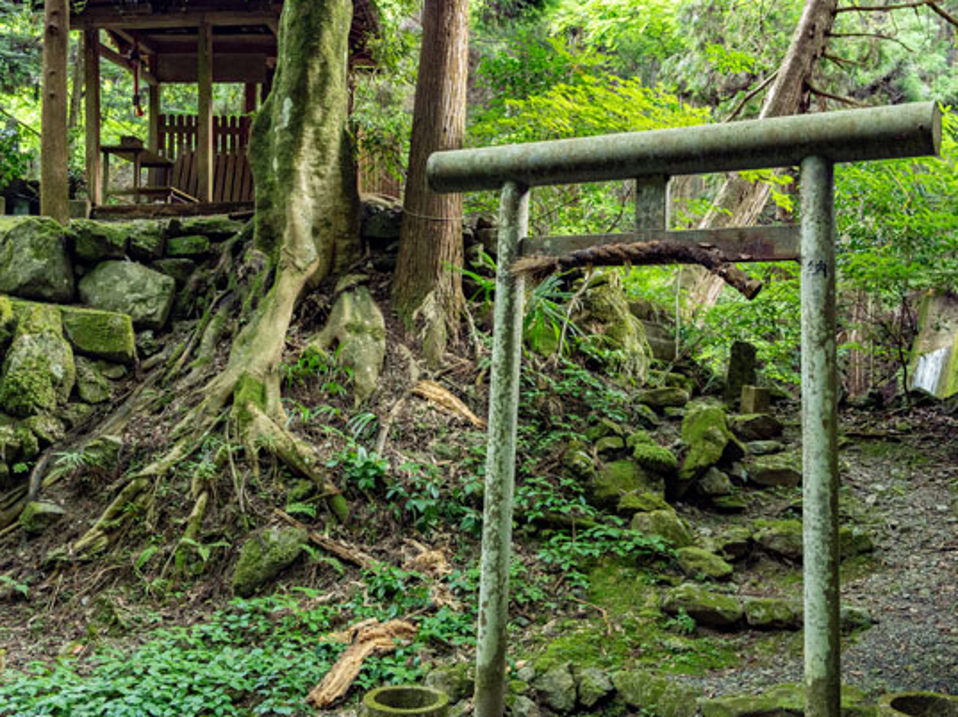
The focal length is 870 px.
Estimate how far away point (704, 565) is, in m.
5.312
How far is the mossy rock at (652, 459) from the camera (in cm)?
627.0
